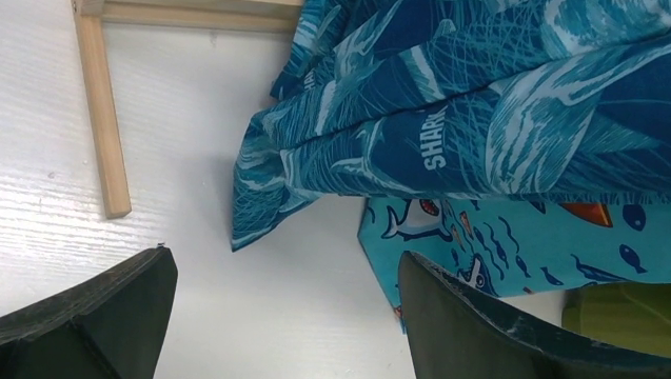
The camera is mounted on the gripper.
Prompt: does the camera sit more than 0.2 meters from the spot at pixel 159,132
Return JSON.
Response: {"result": true}

